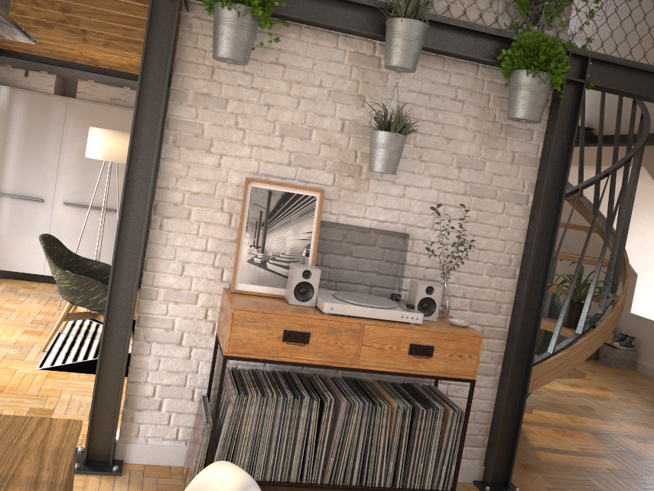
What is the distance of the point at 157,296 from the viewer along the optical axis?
3.43 meters

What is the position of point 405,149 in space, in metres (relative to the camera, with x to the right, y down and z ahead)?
(0.42, -0.51, 3.63)

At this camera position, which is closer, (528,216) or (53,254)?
(528,216)

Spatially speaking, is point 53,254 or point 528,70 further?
point 53,254

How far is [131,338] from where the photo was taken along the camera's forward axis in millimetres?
5625

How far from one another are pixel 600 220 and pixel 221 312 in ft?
11.0

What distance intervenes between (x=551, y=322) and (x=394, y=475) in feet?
6.08

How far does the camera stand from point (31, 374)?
452 centimetres

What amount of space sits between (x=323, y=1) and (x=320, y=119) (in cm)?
59

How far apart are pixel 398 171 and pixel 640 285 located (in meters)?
5.74

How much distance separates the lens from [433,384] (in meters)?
3.86

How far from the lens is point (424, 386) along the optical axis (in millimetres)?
3761

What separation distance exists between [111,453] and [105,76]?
5377mm

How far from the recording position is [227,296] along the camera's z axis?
3267 millimetres

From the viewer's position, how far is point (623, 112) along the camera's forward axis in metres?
5.94

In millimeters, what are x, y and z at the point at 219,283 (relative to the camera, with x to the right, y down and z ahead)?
(-556, 196, 3496)

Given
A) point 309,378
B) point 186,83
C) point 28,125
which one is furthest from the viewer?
point 28,125

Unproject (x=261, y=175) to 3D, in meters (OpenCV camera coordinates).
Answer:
(-0.34, -0.36, 3.47)

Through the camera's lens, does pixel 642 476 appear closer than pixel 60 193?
Yes

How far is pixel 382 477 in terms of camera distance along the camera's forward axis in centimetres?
336

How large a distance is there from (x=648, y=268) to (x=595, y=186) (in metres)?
3.34

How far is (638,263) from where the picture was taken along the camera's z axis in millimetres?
8147

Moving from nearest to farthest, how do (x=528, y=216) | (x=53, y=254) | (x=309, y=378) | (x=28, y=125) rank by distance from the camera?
(x=309, y=378)
(x=528, y=216)
(x=53, y=254)
(x=28, y=125)
